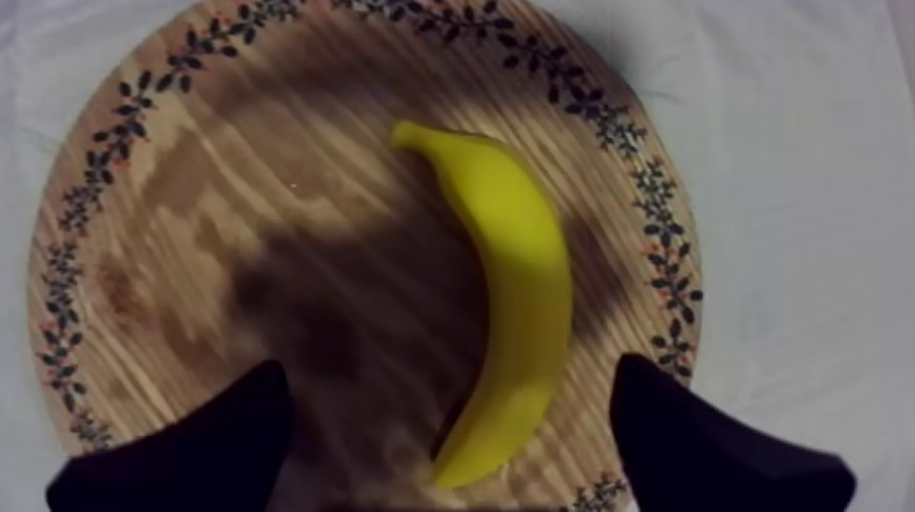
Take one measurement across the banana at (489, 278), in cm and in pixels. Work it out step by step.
Actual span ≈ 12.3 cm
Endpoints: (472, 135), (511, 456)
Span in pixels = √((511 - 472)² + (456 - 135)²) = 323 px
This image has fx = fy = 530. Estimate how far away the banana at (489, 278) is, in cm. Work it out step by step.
Depth = focal length × actual span / span in pixels = 530 × 12.3 / 323 = 20.2 cm
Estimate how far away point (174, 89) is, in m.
0.183
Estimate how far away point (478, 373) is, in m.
0.217
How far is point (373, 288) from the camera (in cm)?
20.9
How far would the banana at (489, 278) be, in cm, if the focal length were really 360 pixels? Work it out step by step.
Depth = focal length × actual span / span in pixels = 360 × 12.3 / 323 = 13.7 cm
